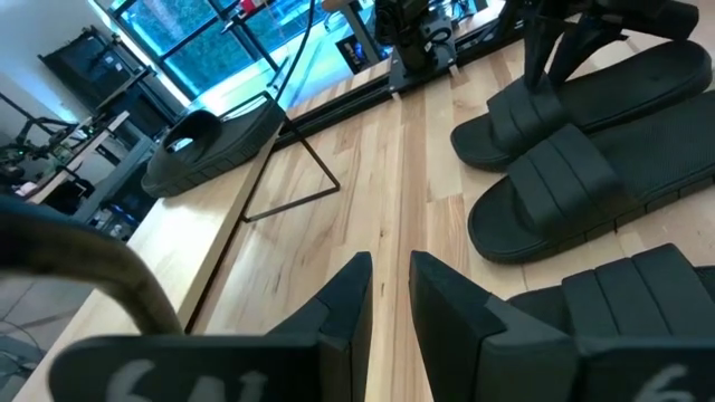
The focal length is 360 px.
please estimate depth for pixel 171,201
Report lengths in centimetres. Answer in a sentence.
The depth of pixel 171,201 is 46.7 centimetres.
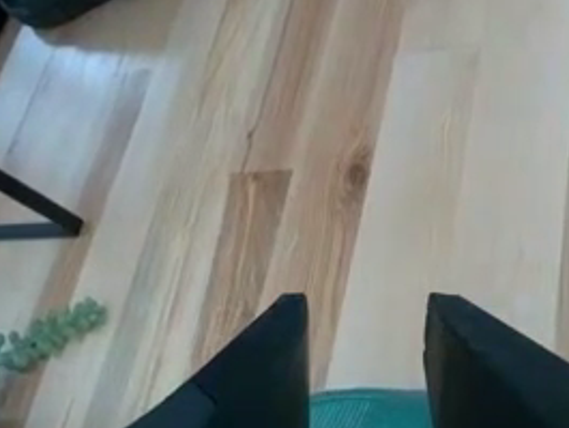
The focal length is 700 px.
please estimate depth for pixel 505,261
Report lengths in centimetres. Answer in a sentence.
The depth of pixel 505,261 is 26.1 centimetres.
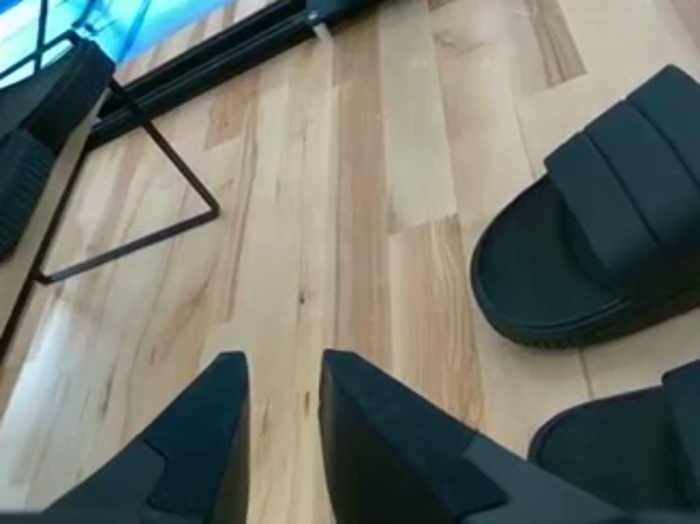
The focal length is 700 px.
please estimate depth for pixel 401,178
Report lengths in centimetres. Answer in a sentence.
The depth of pixel 401,178 is 47.0 centimetres.
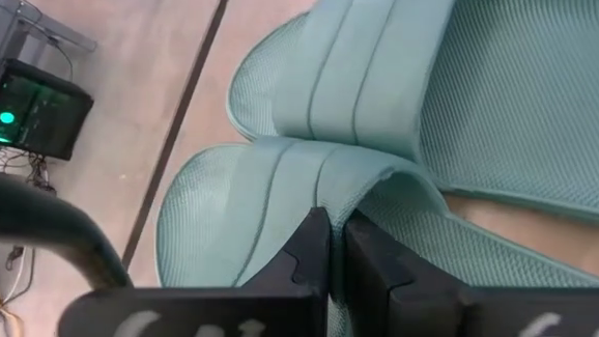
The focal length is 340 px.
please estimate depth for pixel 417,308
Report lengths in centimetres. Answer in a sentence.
The depth of pixel 417,308 is 5.1 centimetres.
